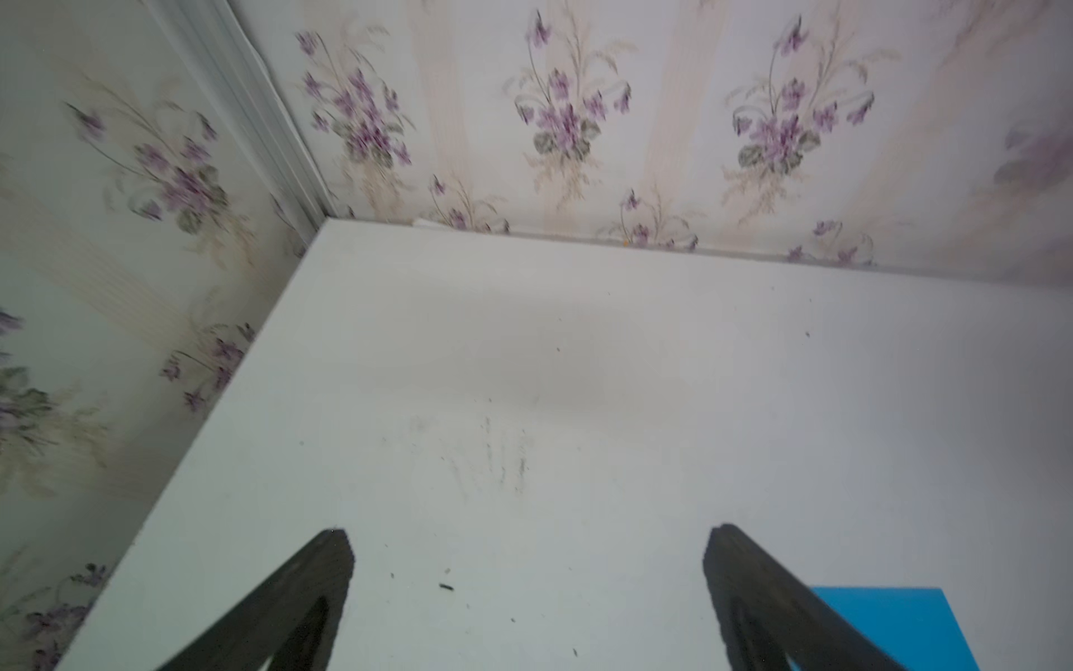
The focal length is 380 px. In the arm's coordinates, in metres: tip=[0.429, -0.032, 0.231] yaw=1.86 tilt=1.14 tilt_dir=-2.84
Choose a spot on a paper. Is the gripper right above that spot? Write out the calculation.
Paper: at (895, 628)
Where the gripper would land: (541, 609)
Offset right in the image ≈ 0.240 m
Offset up in the image ≈ -0.011 m
Image right, in the arm's axes = (cos(yaw), sin(yaw)) = (cos(1.86), sin(1.86)) = (-0.285, 0.958)
Image up, in the arm's axes = (-sin(yaw), cos(yaw)) = (-0.958, -0.285)
Move = offset right × image right + offset up × image up = 0.240 × (-0.285, 0.958) + (-0.011) × (-0.958, -0.285) = (-0.058, 0.233) m
Target = tip + move = (0.429, -0.032) + (-0.058, 0.233) = (0.371, 0.201) m
Length of the move = √((-0.058)² + 0.233²) = 0.240 m
Lined up (within 0.02 m)? 0.240 ≥ 0.02, so no
